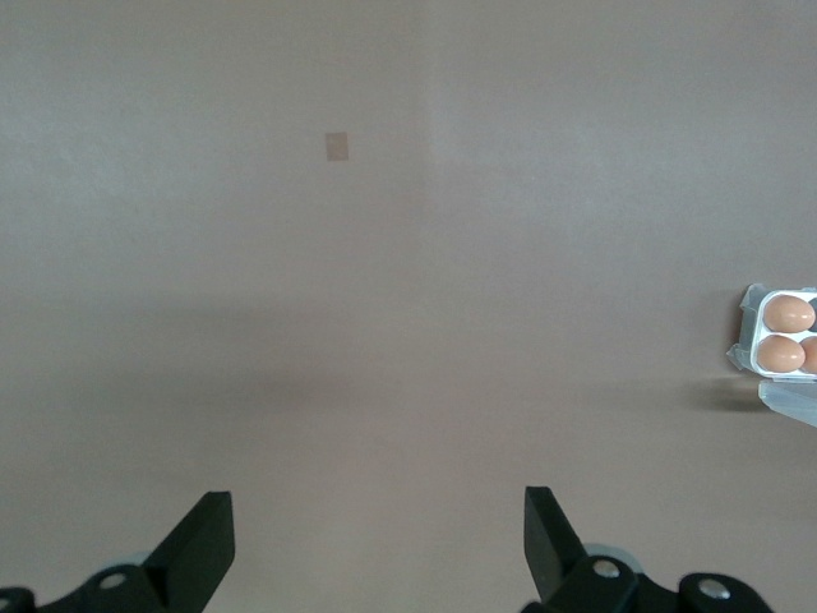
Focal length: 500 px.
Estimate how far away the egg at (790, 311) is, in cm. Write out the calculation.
Real size ≈ 4.1 cm
Edges: (790, 295), (790, 332)
Apparent size = 332 - 295 = 37 px
Depth = focal length × real size / apparent size = 500 × 4.1 / 37 = 55.4 cm
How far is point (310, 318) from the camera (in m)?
0.57
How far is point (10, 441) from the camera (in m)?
0.59
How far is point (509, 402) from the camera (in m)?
0.59
